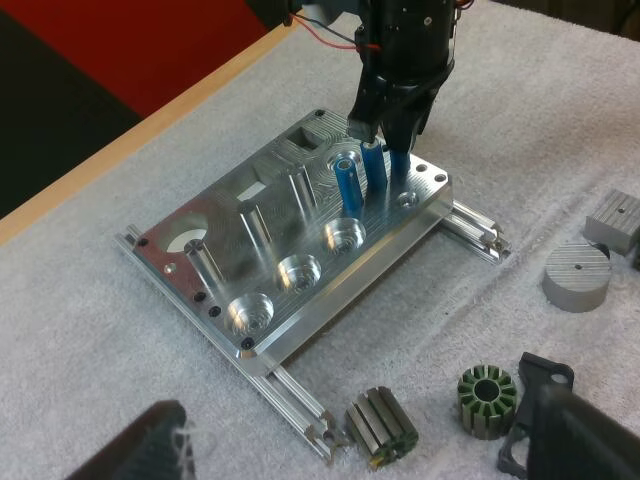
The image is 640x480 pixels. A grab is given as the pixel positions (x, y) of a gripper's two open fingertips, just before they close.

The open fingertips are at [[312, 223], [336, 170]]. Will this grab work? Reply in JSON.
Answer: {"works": false, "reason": "slips"}

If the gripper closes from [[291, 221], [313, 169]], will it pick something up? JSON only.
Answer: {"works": true}

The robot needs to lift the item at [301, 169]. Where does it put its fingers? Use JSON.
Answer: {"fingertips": [[284, 200], [324, 188]]}

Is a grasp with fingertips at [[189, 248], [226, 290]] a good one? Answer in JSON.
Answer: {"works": true}

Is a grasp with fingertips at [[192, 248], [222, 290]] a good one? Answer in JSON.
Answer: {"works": true}

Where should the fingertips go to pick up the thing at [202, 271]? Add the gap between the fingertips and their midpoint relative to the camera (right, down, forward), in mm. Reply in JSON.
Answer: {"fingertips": [[185, 280], [227, 257]], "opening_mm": 39, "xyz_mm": [-105, 15, 505]}

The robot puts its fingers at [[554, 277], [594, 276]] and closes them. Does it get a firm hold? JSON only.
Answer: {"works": false, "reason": "too_narrow"}

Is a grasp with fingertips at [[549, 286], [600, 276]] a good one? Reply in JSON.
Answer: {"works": false, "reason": "too_narrow"}

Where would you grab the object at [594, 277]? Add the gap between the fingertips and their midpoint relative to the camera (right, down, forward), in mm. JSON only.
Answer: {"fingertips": [[530, 275], [622, 291]], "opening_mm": 70, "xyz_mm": [198, 26, 502]}

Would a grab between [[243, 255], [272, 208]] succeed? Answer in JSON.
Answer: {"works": true}

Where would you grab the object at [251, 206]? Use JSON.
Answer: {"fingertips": [[236, 239], [277, 221]]}

